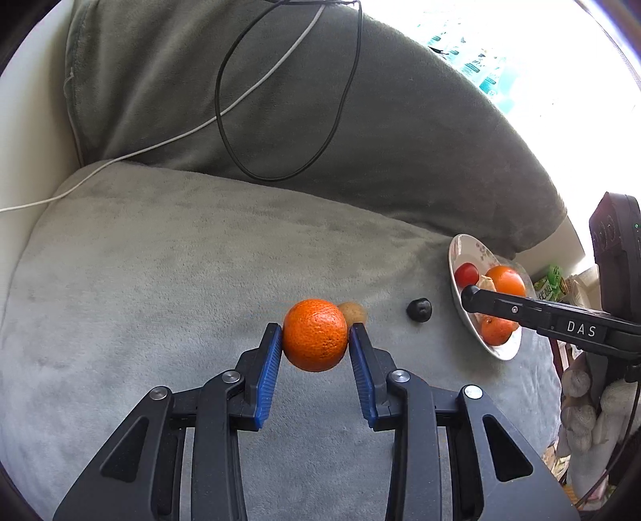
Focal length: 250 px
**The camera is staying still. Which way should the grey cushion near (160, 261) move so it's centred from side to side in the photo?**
Right

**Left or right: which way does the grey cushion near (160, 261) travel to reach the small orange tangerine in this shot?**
Right

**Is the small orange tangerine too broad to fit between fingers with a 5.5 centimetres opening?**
No

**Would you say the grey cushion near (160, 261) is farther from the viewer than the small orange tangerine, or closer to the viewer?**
Farther

